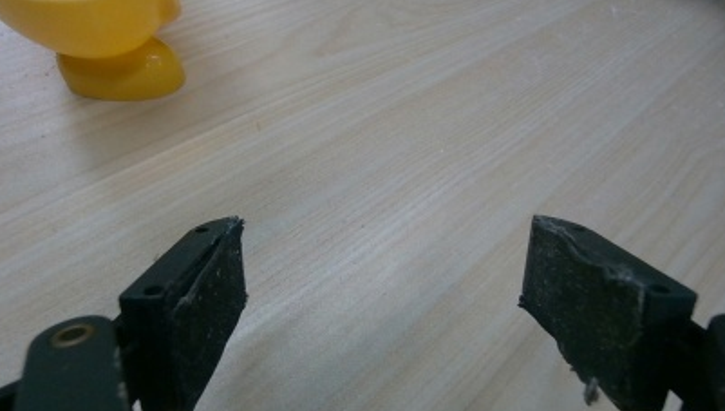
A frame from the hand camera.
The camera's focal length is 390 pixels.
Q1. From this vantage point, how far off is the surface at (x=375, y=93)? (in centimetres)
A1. 20.4 centimetres.

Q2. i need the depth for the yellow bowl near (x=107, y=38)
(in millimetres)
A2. 139 millimetres.

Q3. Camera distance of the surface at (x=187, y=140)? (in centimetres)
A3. 16.6 centimetres.

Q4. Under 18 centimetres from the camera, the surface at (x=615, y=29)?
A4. No.

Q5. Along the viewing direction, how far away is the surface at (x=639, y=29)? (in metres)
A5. 0.298 metres.

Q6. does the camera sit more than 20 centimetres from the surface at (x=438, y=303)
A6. No.

